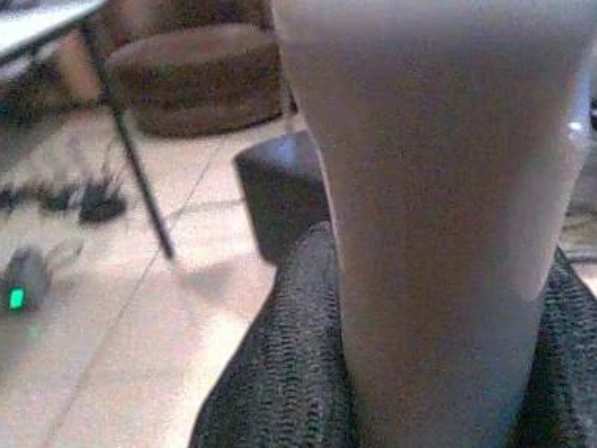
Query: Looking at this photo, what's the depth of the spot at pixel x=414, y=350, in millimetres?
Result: I'd estimate 57 mm.
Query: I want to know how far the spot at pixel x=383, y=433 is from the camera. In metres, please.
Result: The camera is 0.063 m from the spot at pixel x=383, y=433.
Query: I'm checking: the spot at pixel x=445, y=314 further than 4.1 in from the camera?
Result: no
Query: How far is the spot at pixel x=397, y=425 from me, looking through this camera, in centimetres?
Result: The depth is 6.2 cm.
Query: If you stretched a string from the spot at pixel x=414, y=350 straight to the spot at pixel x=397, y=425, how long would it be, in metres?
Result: I'd say 0.010 m.
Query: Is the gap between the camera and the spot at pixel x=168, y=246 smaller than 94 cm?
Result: no
